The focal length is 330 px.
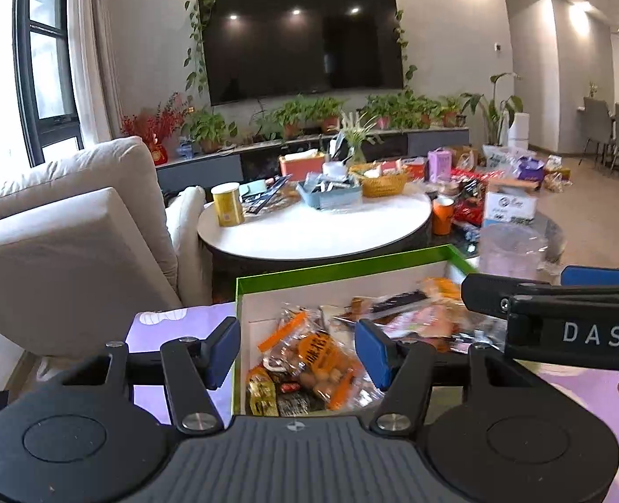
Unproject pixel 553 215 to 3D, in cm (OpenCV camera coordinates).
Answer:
(167.0, -23.7, 180.3)

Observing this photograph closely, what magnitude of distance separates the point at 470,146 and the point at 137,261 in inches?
116.57

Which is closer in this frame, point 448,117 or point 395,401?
point 395,401

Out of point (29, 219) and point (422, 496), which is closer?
point (422, 496)

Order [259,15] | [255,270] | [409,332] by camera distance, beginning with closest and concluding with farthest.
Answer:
[409,332], [255,270], [259,15]

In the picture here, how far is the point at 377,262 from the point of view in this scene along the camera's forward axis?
1.286ft

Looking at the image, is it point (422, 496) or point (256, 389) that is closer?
point (422, 496)

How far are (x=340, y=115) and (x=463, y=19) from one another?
1.636 m

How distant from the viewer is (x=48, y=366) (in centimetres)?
72.0

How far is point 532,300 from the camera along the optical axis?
0.093 metres

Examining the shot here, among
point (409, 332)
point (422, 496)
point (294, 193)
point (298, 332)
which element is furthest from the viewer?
point (294, 193)

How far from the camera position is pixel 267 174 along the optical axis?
2.334 meters

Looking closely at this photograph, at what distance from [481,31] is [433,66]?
778 millimetres

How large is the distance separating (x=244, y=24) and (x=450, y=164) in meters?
1.886

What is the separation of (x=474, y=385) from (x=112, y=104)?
2.529m

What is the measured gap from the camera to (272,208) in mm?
1044

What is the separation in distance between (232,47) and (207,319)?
229.8 centimetres

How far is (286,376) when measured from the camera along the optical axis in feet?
0.957

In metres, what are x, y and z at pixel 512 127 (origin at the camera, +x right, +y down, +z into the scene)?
(1.941, -1.165, 2.569)

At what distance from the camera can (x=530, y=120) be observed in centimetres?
326.7

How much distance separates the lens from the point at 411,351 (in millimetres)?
95

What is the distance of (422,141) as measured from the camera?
250.2 centimetres

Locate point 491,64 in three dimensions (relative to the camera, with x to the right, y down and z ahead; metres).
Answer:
(1.815, -1.822, 2.516)
